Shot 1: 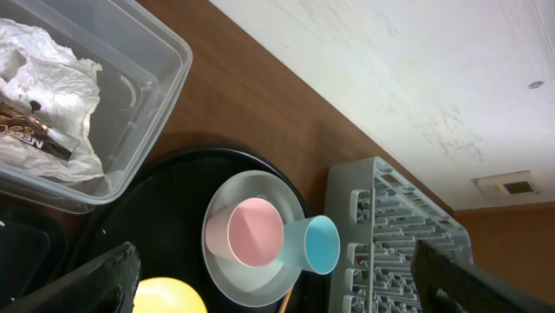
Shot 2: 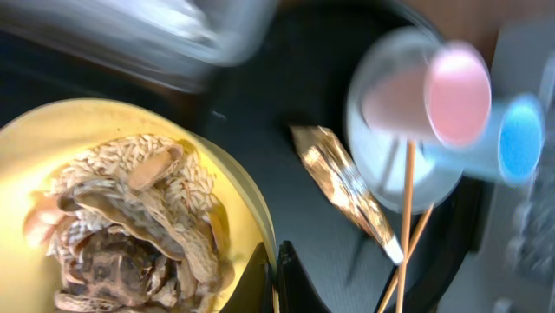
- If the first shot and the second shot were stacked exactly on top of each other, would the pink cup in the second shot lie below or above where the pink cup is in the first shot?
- above
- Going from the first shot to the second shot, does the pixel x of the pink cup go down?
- no
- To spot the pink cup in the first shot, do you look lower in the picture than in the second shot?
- yes
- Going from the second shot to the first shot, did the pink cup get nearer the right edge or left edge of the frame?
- left edge
